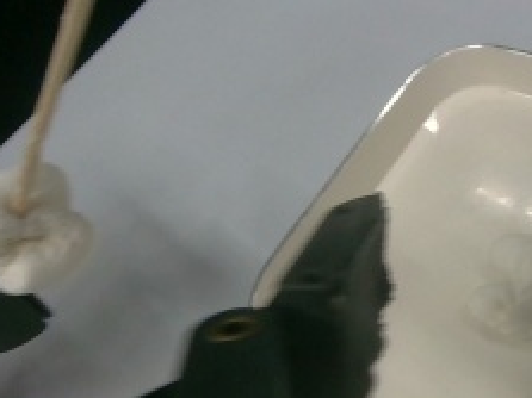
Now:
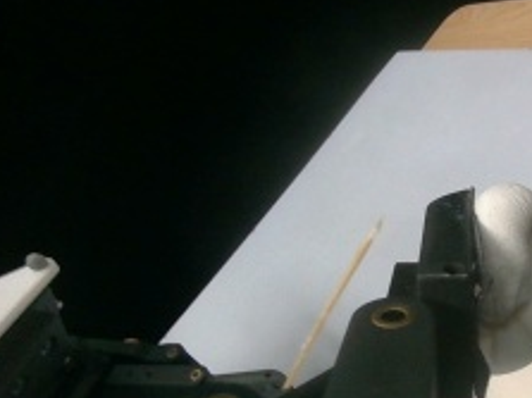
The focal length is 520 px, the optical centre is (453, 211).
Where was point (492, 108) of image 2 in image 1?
out of view
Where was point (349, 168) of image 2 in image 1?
[191, 18]
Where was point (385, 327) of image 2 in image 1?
on the gripper
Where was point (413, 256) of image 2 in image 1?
[265, 131]
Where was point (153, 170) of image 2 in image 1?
out of view
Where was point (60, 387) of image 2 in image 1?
out of view
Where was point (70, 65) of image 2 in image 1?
out of view
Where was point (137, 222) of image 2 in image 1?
out of view
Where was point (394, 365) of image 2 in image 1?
on the gripper
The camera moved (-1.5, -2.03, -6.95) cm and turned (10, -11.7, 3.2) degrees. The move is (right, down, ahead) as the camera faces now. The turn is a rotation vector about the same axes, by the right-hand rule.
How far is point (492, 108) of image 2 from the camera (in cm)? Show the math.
Match in image 1: out of view, so can't triangulate
Depth ≈ 41.1 cm
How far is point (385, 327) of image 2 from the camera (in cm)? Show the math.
Match in image 1: it moves with the camera, so can't triangulate
Depth ≈ 6.9 cm
